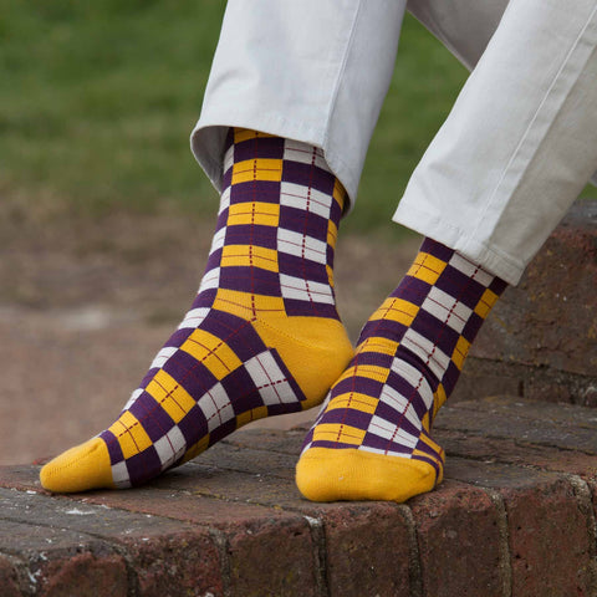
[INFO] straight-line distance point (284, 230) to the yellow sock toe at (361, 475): 18.8 centimetres
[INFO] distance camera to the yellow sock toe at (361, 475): 102.0 centimetres
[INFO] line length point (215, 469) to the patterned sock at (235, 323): 10.1 centimetres
